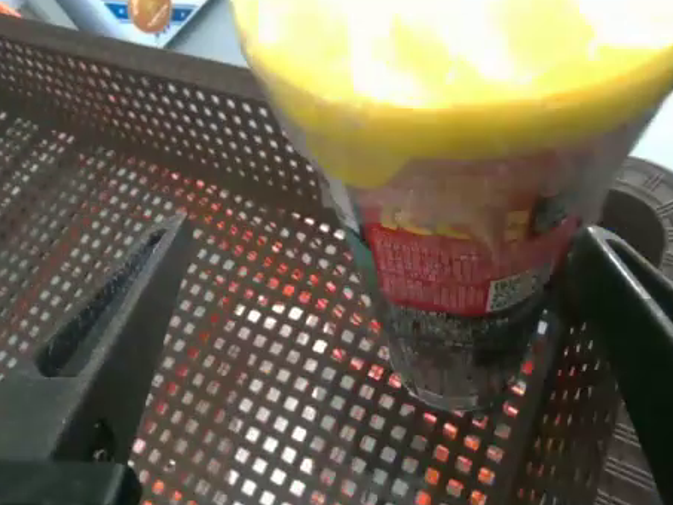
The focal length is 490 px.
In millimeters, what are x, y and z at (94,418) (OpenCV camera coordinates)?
(-40, 27, 79)

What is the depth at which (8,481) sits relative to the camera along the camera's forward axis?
6.2cm

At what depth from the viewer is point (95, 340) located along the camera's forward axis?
0.087 metres

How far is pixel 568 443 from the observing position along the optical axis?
0.177 metres

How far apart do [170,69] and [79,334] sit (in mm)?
224

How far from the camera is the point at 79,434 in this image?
74 millimetres

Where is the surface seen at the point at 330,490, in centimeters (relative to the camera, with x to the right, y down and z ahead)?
(-0.3, 11.7, 23.4)

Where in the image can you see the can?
(462, 287)

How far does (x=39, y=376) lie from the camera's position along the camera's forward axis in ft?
0.259

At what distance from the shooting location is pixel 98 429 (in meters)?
0.080

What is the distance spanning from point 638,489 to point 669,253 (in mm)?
89

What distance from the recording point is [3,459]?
0.215ft

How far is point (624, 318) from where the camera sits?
0.100 meters
